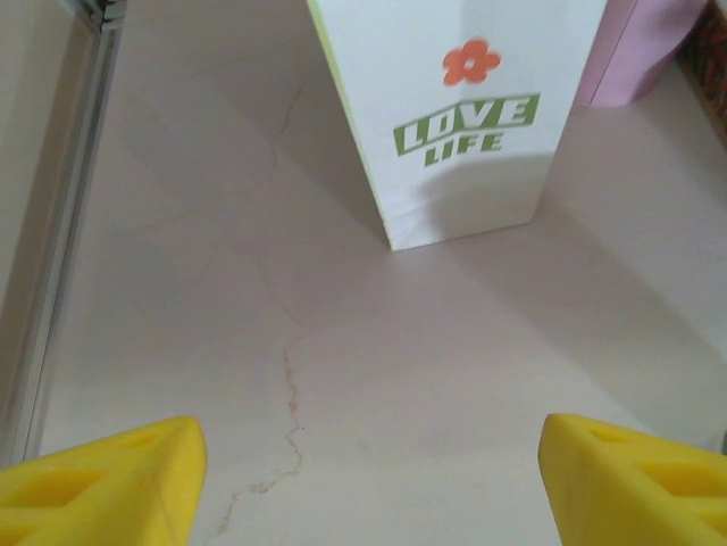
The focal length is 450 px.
In camera coordinates, the white paper bag at <460, 124> has a depth of 23 cm.
The surface at <675, 478> appears at a camera distance of 7 cm.
The direct distance between the white paper bag at <460, 124> and the surface at <30, 433> works out to 39 cm.
The camera depth at the pink cup at <636, 57> is 32 cm.
The actual distance between the surface at <63, 256> and the pink cup at <636, 57> is close to 50 cm.
In this photo, of the surface at <577, 345> and the surface at <63, 256>, the one closer to the camera is the surface at <577, 345>.
Along the camera's viewing axis, the surface at <352, 122> is 21 cm out.
